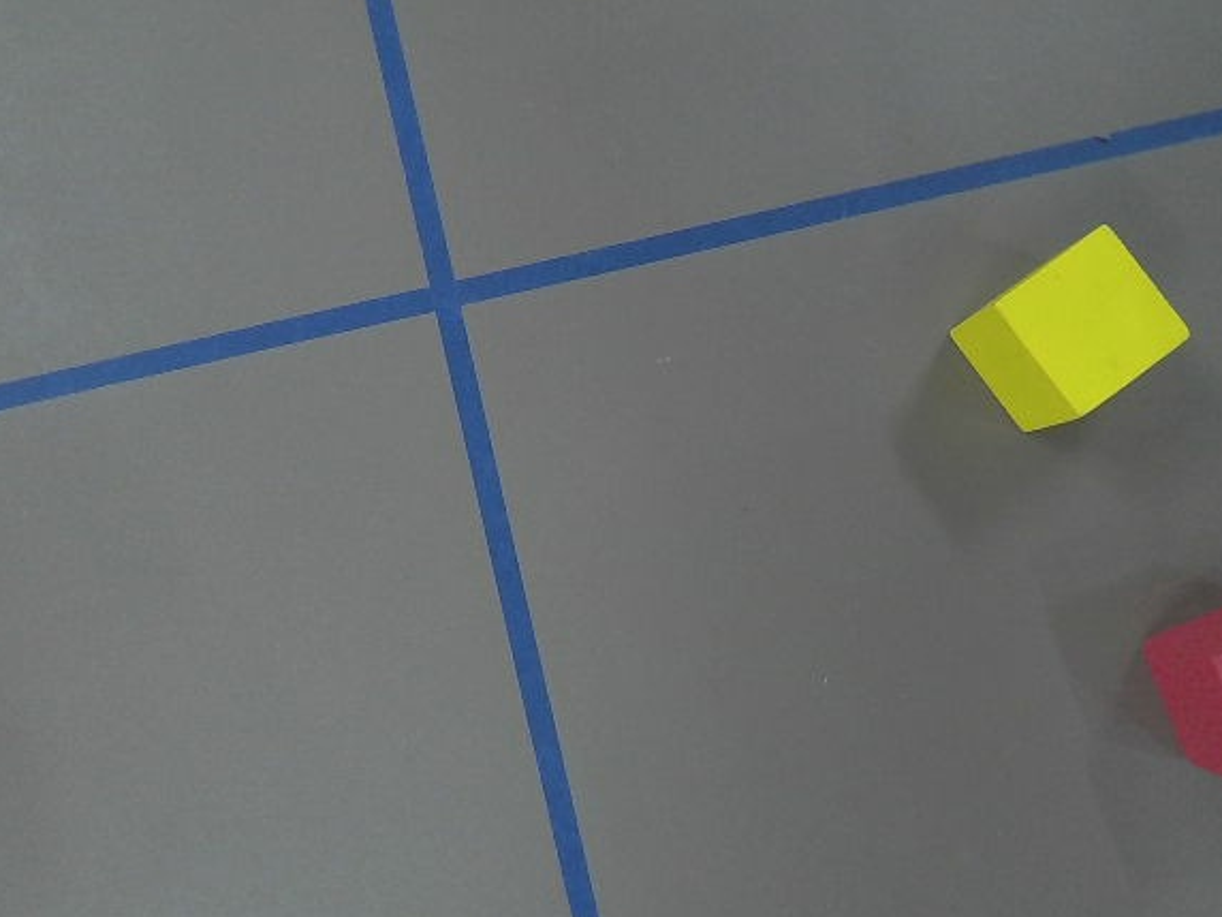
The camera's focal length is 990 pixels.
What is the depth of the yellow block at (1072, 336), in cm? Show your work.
Real span ≈ 4.9 cm
Opposite edges: (1028, 278), (1114, 392)
Apparent span = sqrt((1114 - 1028)^2 + (392 - 278)^2) = 143 px
Distance = focal length * real span / apparent span = 990 * 4.9 / 143 = 33.9 cm
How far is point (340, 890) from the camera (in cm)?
37.7
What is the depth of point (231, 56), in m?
0.392
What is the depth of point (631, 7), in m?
0.395
